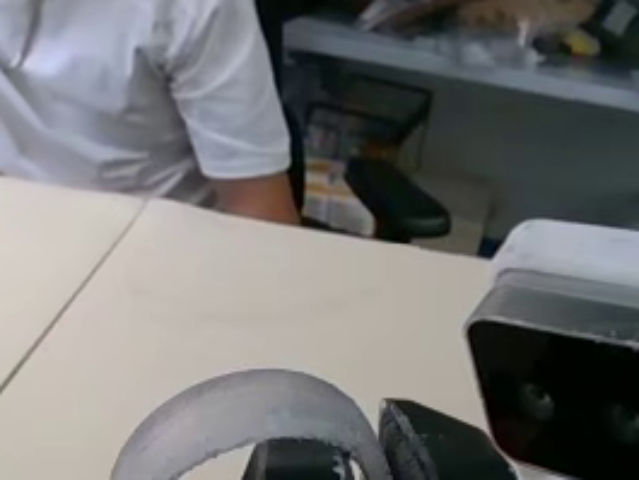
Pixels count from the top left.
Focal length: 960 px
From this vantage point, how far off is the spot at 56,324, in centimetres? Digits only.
50.4
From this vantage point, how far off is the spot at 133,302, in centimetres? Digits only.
54.1
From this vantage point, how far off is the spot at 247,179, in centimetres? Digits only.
95.9
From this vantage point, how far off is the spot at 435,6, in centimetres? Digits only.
156.4
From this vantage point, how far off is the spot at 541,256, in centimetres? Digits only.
17.2
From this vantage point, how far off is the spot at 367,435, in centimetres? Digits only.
9.0
